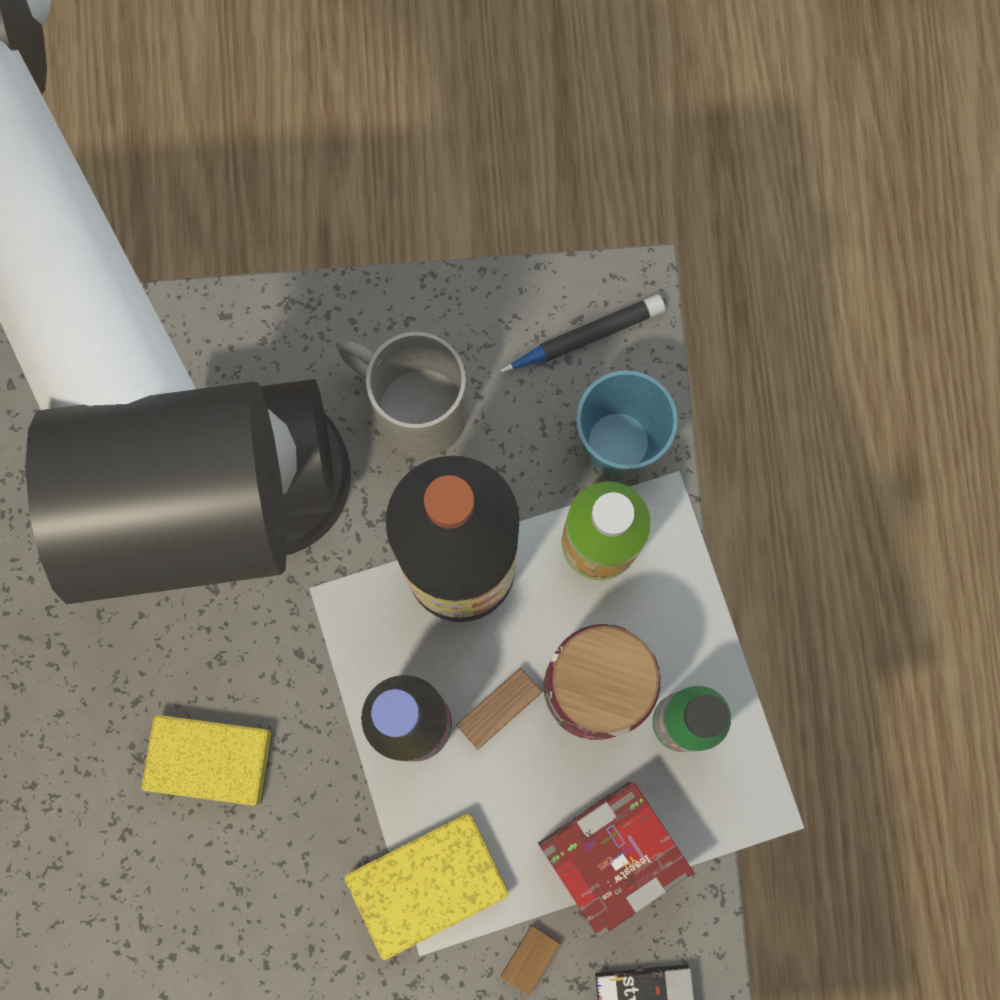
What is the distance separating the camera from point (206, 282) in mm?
1244

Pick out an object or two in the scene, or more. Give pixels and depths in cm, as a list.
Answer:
- bottle (605, 530): 106.2 cm
- box (615, 858): 109.4 cm

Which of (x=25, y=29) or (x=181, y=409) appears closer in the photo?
(x=181, y=409)

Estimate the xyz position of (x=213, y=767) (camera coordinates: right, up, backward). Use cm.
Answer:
(-22.1, -20.7, -114.3)

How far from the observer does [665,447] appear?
44.60 inches

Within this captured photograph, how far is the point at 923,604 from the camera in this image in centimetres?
181.2

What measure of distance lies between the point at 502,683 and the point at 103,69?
1.167m

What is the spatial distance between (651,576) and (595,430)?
12.9 cm

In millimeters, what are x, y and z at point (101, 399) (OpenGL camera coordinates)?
(-203, 51, -752)

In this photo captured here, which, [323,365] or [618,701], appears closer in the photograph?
[618,701]

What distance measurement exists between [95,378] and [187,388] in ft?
0.156

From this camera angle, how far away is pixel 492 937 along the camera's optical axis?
1.150 meters

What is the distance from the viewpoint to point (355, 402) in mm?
1226

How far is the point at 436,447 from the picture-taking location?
3.917 feet

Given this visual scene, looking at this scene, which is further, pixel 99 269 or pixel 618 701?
pixel 618 701

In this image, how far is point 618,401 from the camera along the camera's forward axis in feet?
3.921

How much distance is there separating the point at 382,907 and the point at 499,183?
1.067 meters

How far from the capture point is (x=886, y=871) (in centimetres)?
175.6
